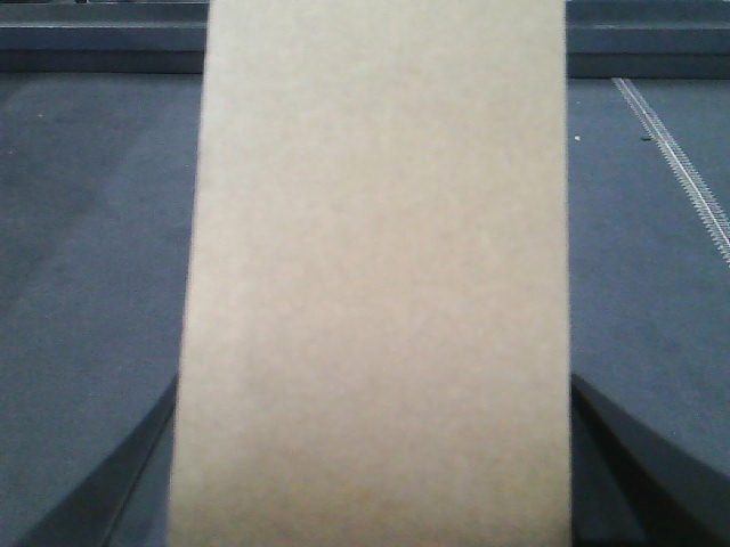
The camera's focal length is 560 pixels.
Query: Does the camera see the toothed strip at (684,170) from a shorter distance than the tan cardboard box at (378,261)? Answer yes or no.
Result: No
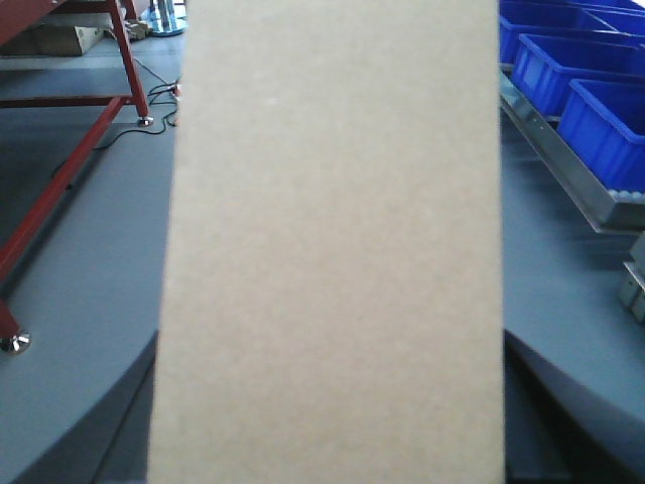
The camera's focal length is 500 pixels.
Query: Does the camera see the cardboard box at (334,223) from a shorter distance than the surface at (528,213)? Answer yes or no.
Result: Yes
